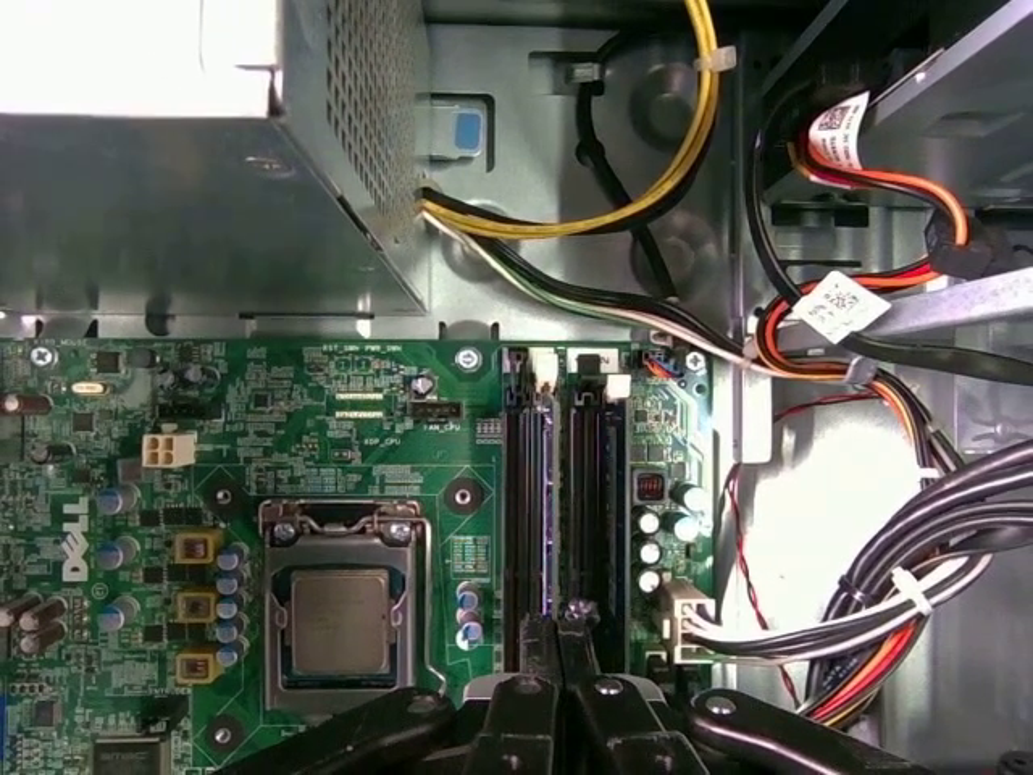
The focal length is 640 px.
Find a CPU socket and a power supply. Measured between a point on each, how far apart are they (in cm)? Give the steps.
CPU socket: at (349, 622), depth ~ 19.6 cm
Power supply: at (179, 180), depth ~ 8.0 cm
Difference across the image ~ 9.7 cm
Depth difference = 19.6 - 8.0 = 11.6 cm
Distance = sqrt(difference across the image**2 + depth difference**2) = sqrt(9.7**2 + 11.6**2) = 15.1 cm
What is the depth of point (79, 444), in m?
0.20
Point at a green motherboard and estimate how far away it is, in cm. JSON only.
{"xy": [373, 438], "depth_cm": 20.3}
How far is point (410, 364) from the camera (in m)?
0.20
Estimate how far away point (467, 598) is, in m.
0.20
